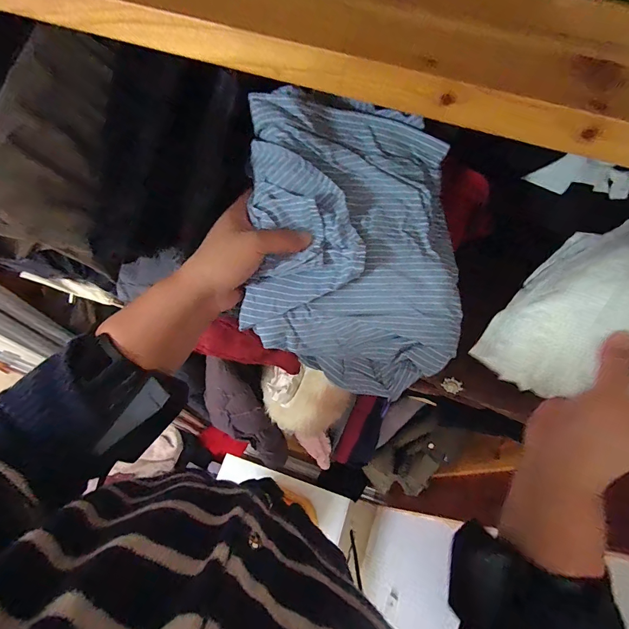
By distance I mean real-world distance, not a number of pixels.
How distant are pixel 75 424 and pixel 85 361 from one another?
4.5 cm

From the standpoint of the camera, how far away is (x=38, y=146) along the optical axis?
35.6 centimetres

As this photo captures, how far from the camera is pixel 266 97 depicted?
0.992 feet

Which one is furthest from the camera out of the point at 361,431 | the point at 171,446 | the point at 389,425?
the point at 171,446

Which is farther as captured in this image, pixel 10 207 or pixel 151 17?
pixel 10 207

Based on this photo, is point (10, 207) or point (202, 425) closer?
point (10, 207)

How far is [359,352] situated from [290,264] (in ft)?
0.332

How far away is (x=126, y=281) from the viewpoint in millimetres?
376

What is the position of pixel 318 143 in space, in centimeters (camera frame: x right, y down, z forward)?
(0.3, -14.3, 30.8)

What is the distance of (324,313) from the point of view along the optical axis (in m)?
0.316

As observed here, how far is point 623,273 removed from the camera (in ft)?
0.813

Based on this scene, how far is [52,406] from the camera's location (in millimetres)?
256

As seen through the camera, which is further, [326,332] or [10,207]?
[10,207]

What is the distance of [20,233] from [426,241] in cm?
39.3

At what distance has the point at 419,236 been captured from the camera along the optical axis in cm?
32.6

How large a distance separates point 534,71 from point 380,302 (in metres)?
0.193

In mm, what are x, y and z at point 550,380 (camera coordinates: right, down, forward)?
(176, 49, 274)

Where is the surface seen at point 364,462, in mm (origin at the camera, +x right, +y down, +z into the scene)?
(167, 500, 1244)

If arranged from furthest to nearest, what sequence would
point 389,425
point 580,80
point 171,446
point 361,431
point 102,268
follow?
point 171,446 → point 361,431 → point 389,425 → point 102,268 → point 580,80

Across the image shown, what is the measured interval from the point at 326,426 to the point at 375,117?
1.068 meters

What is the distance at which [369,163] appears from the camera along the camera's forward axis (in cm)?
32.3

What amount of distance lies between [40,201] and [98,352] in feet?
0.674

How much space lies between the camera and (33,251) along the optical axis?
0.382 metres
